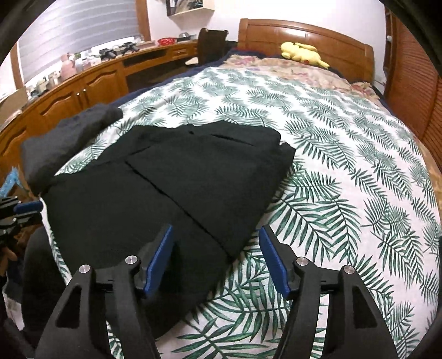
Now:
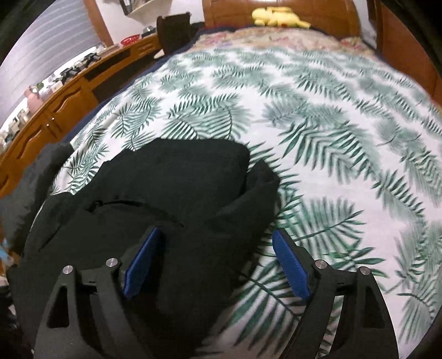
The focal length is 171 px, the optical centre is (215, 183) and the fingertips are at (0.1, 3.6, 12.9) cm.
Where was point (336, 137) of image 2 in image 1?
[328, 147]
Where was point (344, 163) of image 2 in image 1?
[331, 160]
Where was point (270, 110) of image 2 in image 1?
[289, 124]
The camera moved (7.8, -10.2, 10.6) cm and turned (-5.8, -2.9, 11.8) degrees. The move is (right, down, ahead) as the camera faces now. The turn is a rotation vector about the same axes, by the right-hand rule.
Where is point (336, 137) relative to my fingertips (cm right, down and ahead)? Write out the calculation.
Same point in image 1: (328, 147)
Lens distortion: too large to triangulate
Estimated depth ≈ 19.5 cm
Right of the camera ≈ 17.6 cm
Down from the camera ≈ -6.7 cm
Offset = (right, down, depth) - fingertips = (17.6, -6.7, 19.5) - (0.1, 3.6, 12.9) = (17.5, -10.3, 6.6) cm
If I closed now, would that point be between the fingertips? no
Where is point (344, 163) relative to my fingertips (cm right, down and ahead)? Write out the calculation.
Same point in image 1: (331, 160)
Lens distortion: too large to triangulate
Estimated depth ≈ 16.8 cm
Right of the camera ≈ 16.2 cm
Down from the camera ≈ -2.4 cm
Offset = (right, down, depth) - fingertips = (16.2, -2.4, 16.8) - (0.1, 3.6, 12.9) = (16.1, -6.0, 3.9) cm
If I closed now, would that point be between the fingertips? no
